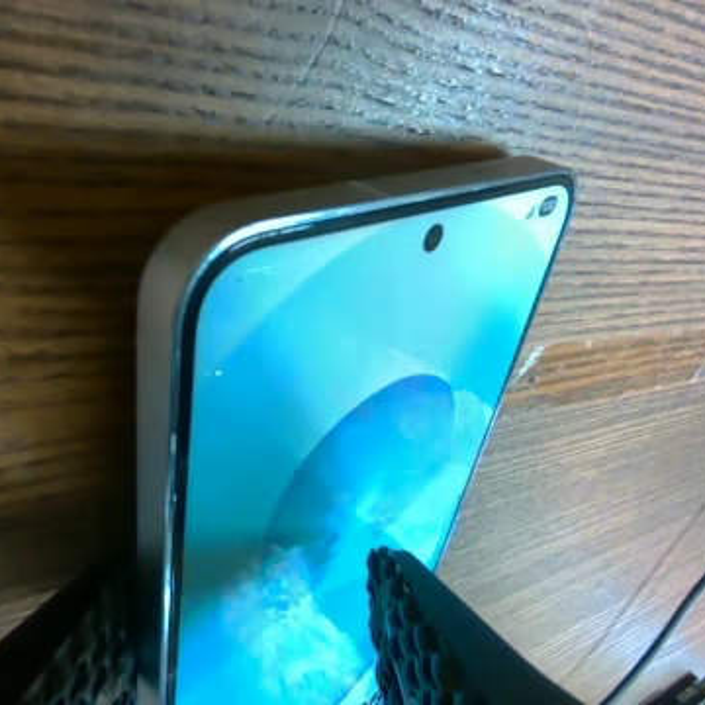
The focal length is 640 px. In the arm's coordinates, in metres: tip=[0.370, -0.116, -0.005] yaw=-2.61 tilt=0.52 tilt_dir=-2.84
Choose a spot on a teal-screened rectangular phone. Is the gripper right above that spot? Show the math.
Teal-screened rectangular phone: at (361, 469)
Where the gripper would land: (257, 578)
Error right in the image ≈ 0.016 m
Error up in the image ≈ 0.016 m
Image right, in the arm's axes = (cos(yaw), sin(yaw)) = (cos(-2.61), sin(-2.61)) = (-0.862, -0.507)
Image up, in the arm's axes = (-sin(yaw), cos(yaw)) = (0.507, -0.862)
Move = error right × image right + error up × image up = 0.016 × (-0.862, -0.507) + 0.016 × (0.507, -0.862) = (-0.006, -0.022) m
New position = tip + move = (0.370, -0.116) + (-0.006, -0.022) = (0.364, -0.138) m
Distance to move = √((-0.006)² + (-0.022)²) = 0.023 m
Lined up (within 0.02 m)? 0.023 ≥ 0.02, so no
